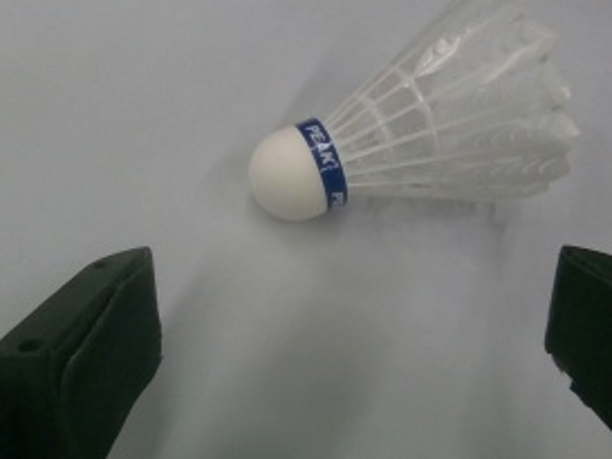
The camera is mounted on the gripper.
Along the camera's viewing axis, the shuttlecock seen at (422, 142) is 126 mm out.
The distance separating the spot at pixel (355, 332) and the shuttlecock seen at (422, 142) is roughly 54 mm.
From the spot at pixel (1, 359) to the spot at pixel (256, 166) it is 82 mm.
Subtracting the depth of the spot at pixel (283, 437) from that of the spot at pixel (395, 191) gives 26 mm.
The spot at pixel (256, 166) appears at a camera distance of 131 mm.
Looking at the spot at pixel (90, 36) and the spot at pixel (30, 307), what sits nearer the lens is the spot at pixel (30, 307).
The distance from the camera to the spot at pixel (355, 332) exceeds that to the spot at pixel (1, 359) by 72 mm.
